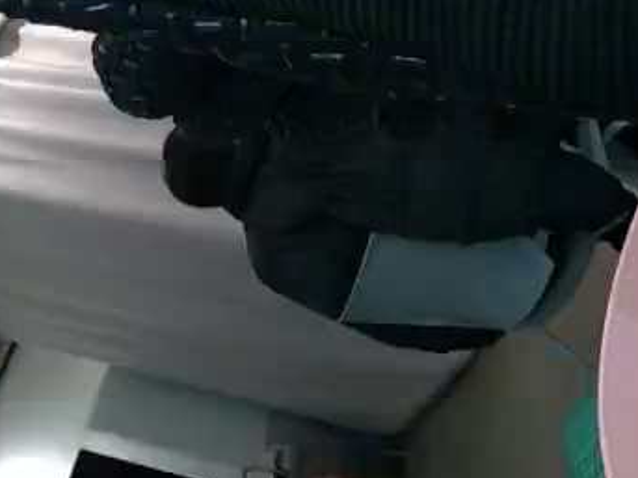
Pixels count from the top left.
**Question:** Give me the depth of the spot at pixel x=391, y=67. (Unit: centimetres)
**Answer:** 6.9

**Question:** camera to the spot at pixel x=501, y=15 distance pls
(Unit: centimetres)
**Answer:** 6.2

**Question:** What's the camera's distance to the spot at pixel x=482, y=82 in centimetres?
**Answer:** 6.6

**Question:** Work out how far the spot at pixel x=505, y=66 is from the camera's viewpoint. (Unit: centimetres)
**Answer:** 6.4

**Question:** How far does the camera sit from the spot at pixel x=237, y=28 in centimetres?
**Answer:** 7.0

**Question:** please estimate depth for the spot at pixel x=207, y=26
(Unit: centimetres)
**Answer:** 7.0

**Question:** Estimate the camera's range to the spot at pixel x=454, y=86. (Unit: centimetres)
**Answer:** 6.8

